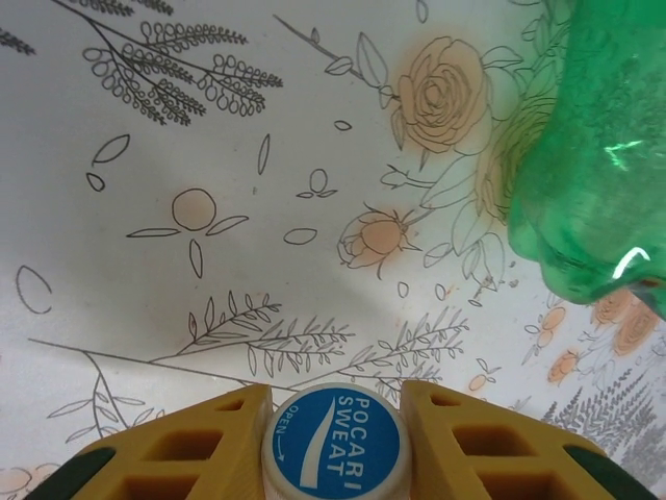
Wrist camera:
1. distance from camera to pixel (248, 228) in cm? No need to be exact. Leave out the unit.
9
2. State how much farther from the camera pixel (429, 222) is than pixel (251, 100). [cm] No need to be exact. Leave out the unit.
3
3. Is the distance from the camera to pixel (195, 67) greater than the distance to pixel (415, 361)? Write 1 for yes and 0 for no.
0
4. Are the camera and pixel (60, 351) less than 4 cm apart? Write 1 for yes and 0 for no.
0
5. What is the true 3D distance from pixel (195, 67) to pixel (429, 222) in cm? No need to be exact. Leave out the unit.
7
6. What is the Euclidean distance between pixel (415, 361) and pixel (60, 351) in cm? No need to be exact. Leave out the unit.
10
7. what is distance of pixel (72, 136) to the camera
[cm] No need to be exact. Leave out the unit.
7
